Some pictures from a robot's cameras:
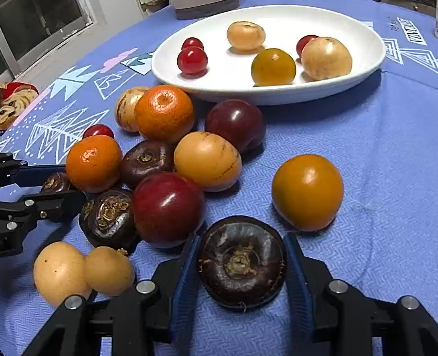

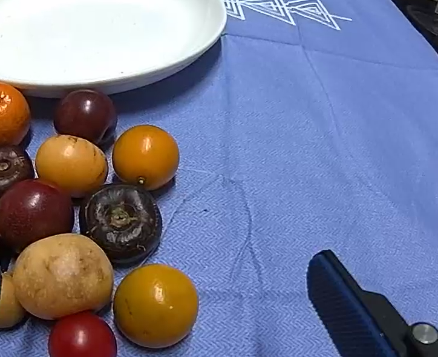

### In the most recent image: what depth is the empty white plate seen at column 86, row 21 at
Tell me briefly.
About 323 millimetres from the camera.

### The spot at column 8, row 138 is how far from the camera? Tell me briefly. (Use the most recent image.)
200 millimetres.

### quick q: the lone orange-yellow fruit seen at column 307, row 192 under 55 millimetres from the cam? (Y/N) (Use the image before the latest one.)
N

